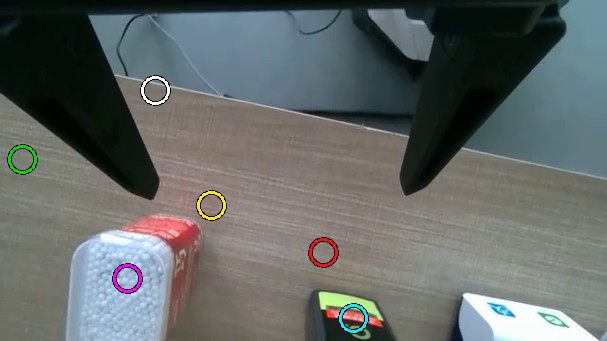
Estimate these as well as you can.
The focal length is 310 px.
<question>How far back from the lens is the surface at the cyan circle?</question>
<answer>approx. 23.4 cm</answer>
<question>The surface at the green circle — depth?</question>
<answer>approx. 27.5 cm</answer>
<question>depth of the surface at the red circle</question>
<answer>approx. 28.3 cm</answer>
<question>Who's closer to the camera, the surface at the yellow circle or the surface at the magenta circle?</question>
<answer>the surface at the magenta circle</answer>
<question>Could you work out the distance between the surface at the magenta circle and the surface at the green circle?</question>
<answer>approx. 17.5 cm</answer>
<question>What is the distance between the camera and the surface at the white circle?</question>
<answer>approx. 27.2 cm</answer>
